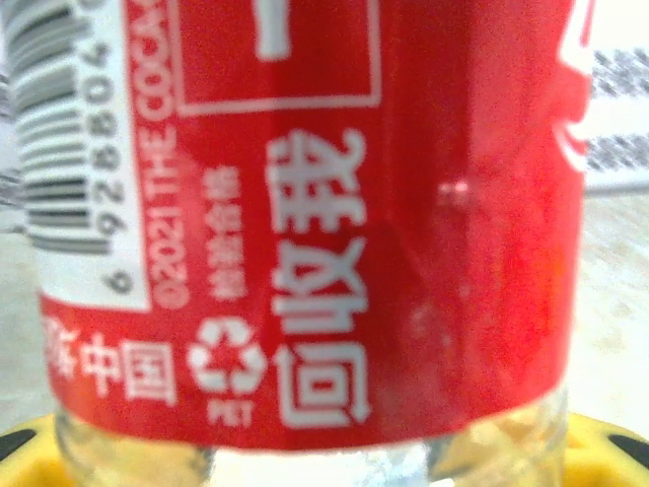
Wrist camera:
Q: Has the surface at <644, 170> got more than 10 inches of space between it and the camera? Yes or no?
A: Yes
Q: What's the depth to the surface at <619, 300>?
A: 21.0 inches
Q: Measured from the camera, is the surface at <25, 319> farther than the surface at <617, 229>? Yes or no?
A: No
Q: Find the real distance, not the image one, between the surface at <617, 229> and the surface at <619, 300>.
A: 5.8 inches
